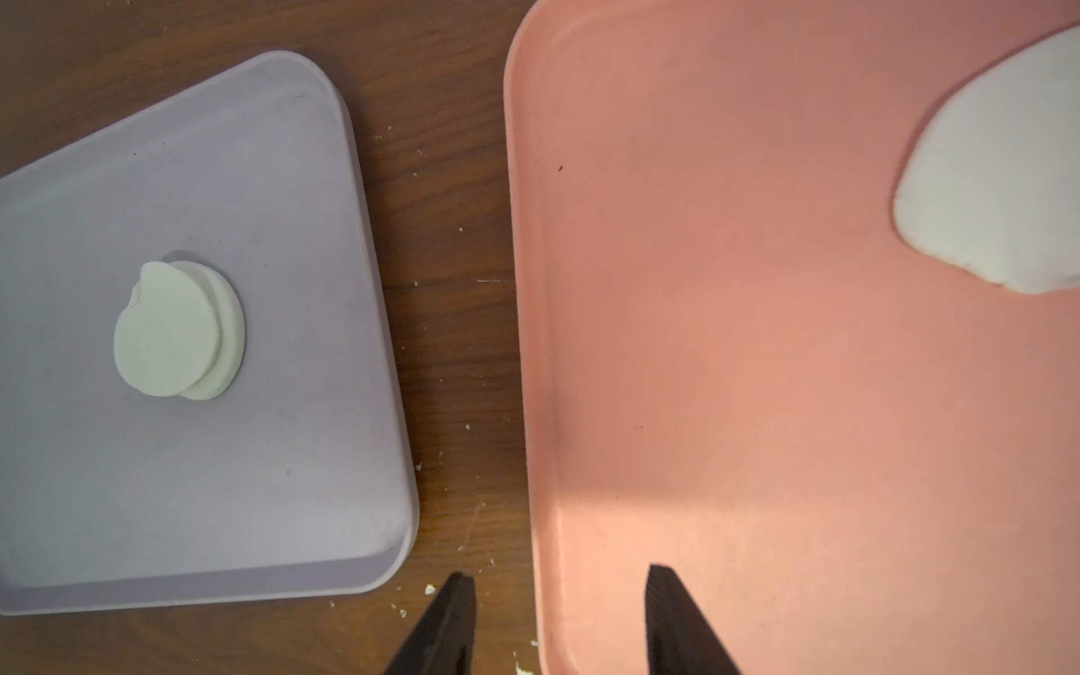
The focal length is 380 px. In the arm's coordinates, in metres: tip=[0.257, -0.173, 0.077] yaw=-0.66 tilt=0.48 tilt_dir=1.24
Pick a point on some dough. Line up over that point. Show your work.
Dough: at (988, 193)
Where the gripper would land: (564, 476)
Gap right in the image ≈ 0.139 m
Gap up in the image ≈ 0.097 m
Image right, in the arm's axes = (cos(yaw), sin(yaw)) = (cos(-0.66), sin(-0.66)) = (0.790, -0.613)
Image up, in the arm's axes = (-sin(yaw), cos(yaw)) = (0.613, 0.790)
Move = gap right × image right + gap up × image up = 0.139 × (0.790, -0.613) + 0.097 × (0.613, 0.790) = (0.169, -0.009) m
New position = tip + move = (0.257, -0.173) + (0.169, -0.009) = (0.426, -0.182) m
Length of the move = √(0.169² + (-0.009)²) = 0.169 m
Lined up before the move (within 0.02 m)? 0.169 ≥ 0.02, so no
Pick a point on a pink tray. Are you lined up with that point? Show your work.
Pink tray: at (804, 418)
Where the gripper would land: (564, 476)
Gap right in the image ≈ 0.088 m
Gap up in the image ≈ 0.025 m
Image right, in the arm's axes = (cos(yaw), sin(yaw)) = (cos(-0.66), sin(-0.66)) = (0.790, -0.613)
Image up, in the arm's axes = (-sin(yaw), cos(yaw)) = (0.613, 0.790)
Move = gap right × image right + gap up × image up = 0.088 × (0.790, -0.613) + 0.025 × (0.613, 0.790) = (0.085, -0.034) m
New position = tip + move = (0.257, -0.173) + (0.085, -0.034) = (0.342, -0.207) m
Length of the move = √(0.085² + (-0.034)²) = 0.092 m
Lined up (within 0.02 m)? 0.092 ≥ 0.02, so no
